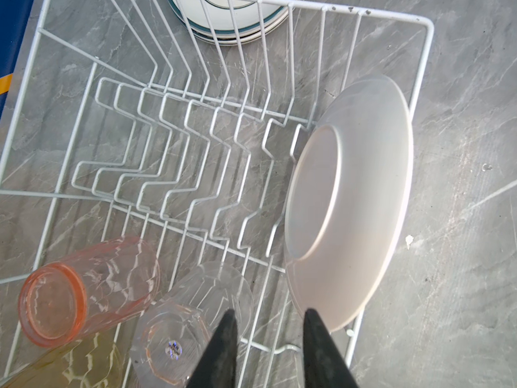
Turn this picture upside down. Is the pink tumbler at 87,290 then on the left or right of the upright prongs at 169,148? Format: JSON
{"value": "right"}
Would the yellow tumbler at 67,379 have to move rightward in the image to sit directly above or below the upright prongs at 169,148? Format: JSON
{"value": "yes"}
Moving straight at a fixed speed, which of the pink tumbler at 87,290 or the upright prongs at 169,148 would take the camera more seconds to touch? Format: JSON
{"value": "the upright prongs"}
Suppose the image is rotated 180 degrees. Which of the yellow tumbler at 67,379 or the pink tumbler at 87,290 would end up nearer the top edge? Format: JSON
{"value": "the yellow tumbler"}
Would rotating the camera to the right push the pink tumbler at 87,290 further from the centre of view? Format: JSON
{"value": "yes"}
